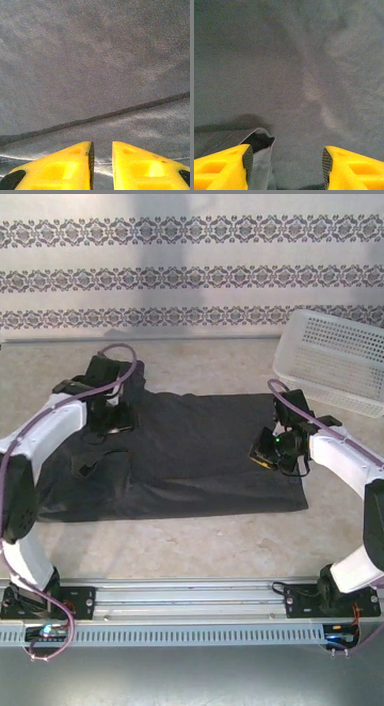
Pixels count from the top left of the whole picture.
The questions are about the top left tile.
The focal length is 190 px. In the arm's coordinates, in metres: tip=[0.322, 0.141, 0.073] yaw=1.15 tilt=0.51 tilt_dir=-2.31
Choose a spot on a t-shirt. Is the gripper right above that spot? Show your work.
T-shirt: at (92, 50)
Going straight down, the gripper lands at: (139, 103)
Offset right in the image: about -0.041 m
Offset up in the image: about 0.040 m
Image right, in the arm's axes = (cos(yaw), sin(yaw)) = (cos(1.15), sin(1.15)) = (0.408, 0.913)
Image up, in the arm's axes = (-sin(yaw), cos(yaw)) = (-0.913, 0.408)
Move = offset right * image right + offset up * image up = -0.041 * (0.408, 0.913) + 0.040 * (-0.913, 0.408) = (-0.053, -0.021) m
Target = tip + move = (0.322, 0.141) + (-0.053, -0.021) = (0.269, 0.120) m
Length of the move = sqrt((-0.053)^2 + (-0.021)^2) = 0.057 m
Lined up (within 0.02 m)? 0.057 >= 0.02, so no
